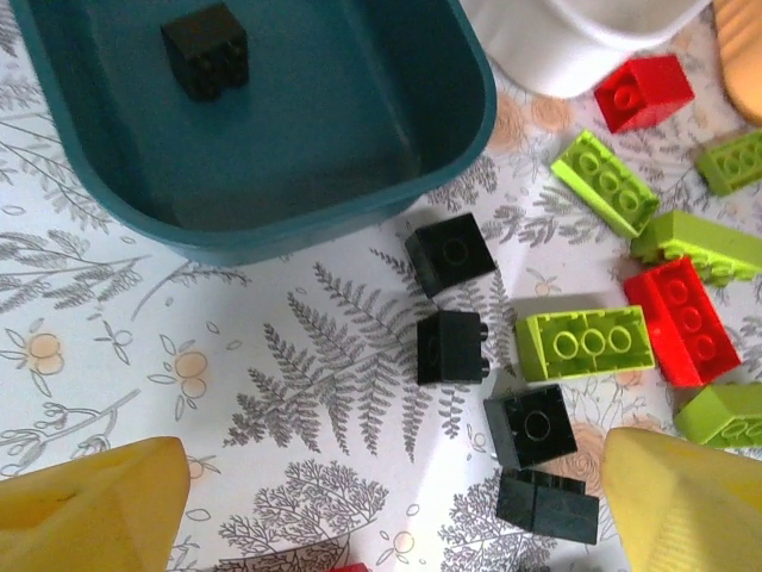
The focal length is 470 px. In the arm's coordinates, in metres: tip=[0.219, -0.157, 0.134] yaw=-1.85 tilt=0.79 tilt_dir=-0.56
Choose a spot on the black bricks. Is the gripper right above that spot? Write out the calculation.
Black bricks: pixel (454, 347)
Spot straight below the gripper: (319, 441)
Error right in the image: about 0.052 m
Error up in the image: about 0.038 m
Image right, in the arm's axes = (cos(yaw), sin(yaw)) = (cos(-1.85), sin(-1.85)) = (-0.276, -0.961)
Image up, in the arm's axes = (-sin(yaw), cos(yaw)) = (0.961, -0.276)
Move = error right * image right + error up * image up = 0.052 * (-0.276, -0.961) + 0.038 * (0.961, -0.276) = (0.022, -0.060) m
New position = tip + move = (0.219, -0.157) + (0.022, -0.060) = (0.241, -0.217) m
Distance to move = sqrt(0.022^2 + (-0.060)^2) = 0.064 m
Lined up (within 0.02 m)? 0.064 >= 0.02, so no
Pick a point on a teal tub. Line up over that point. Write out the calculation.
Teal tub: pixel (357, 179)
Spot straight below the gripper: (319, 441)
Error right in the image: about 0.015 m
Error up in the image: about 0.127 m
Image right, in the arm's axes = (cos(yaw), sin(yaw)) = (cos(-1.85), sin(-1.85)) = (-0.276, -0.961)
Image up, in the arm's axes = (-sin(yaw), cos(yaw)) = (0.961, -0.276)
Move = error right * image right + error up * image up = 0.015 * (-0.276, -0.961) + 0.127 * (0.961, -0.276) = (0.118, -0.049) m
New position = tip + move = (0.219, -0.157) + (0.118, -0.049) = (0.337, -0.206) m
Distance to move = sqrt(0.118^2 + (-0.049)^2) = 0.128 m
Lined up before the move (within 0.02 m)? 0.128 >= 0.02, so no
